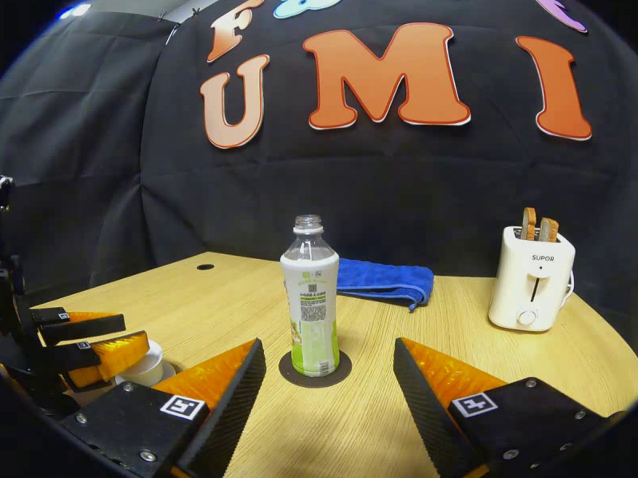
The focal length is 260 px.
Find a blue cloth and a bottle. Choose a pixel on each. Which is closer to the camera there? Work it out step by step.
Blue cloth: pixel (368, 279), depth ≈ 50.3 cm
Bottle: pixel (311, 256), depth ≈ 23.3 cm
Compare the depths: 23.3 < 50.3
Answer: bottle
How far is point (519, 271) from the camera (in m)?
0.294
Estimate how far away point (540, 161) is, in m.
0.358
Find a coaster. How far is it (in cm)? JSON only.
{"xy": [311, 383], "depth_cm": 26.0}
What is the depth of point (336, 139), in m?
0.539
